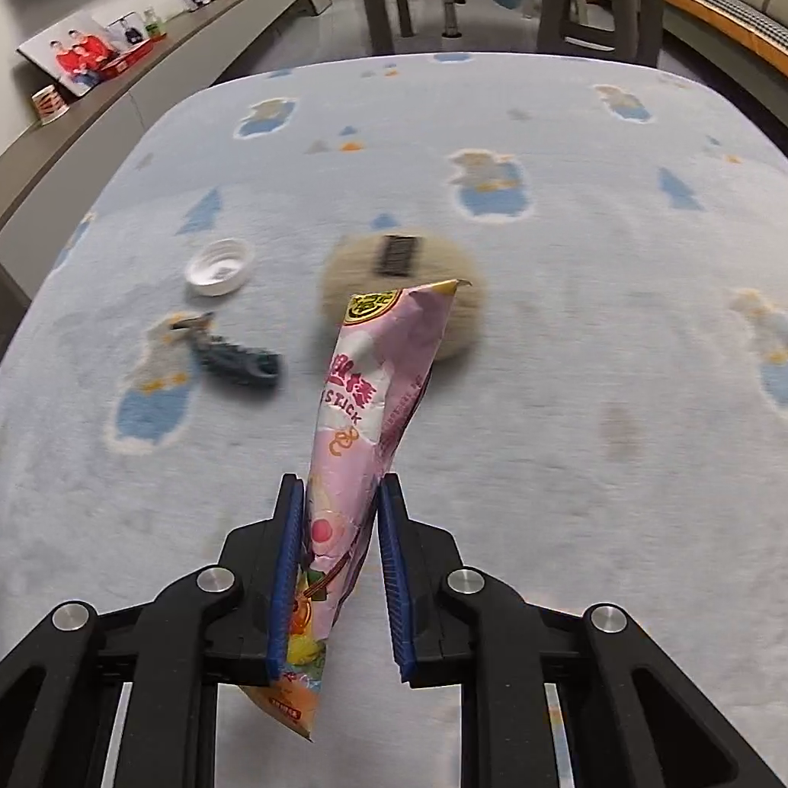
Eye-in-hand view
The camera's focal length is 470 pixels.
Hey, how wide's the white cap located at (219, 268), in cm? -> 4.2 centimetres.
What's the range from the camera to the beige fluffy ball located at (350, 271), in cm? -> 20.1 centimetres.
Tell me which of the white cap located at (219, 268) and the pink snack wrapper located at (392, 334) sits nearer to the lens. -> The pink snack wrapper.
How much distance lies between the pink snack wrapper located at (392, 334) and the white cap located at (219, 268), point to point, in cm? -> 18.7 centimetres.
